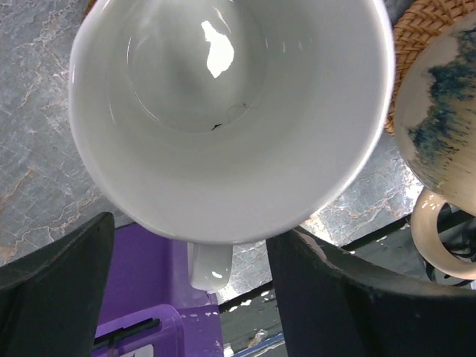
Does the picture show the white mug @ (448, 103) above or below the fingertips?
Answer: Above
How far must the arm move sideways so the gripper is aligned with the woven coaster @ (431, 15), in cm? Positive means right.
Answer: 13
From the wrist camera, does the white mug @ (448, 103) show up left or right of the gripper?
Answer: right
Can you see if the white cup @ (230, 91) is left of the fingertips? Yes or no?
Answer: No
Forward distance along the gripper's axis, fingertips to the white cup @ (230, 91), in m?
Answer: 0.06
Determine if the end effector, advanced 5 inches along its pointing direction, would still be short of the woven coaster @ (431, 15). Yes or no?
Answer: No
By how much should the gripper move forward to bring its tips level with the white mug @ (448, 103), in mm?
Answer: 25
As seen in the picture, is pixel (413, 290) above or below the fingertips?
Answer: Below
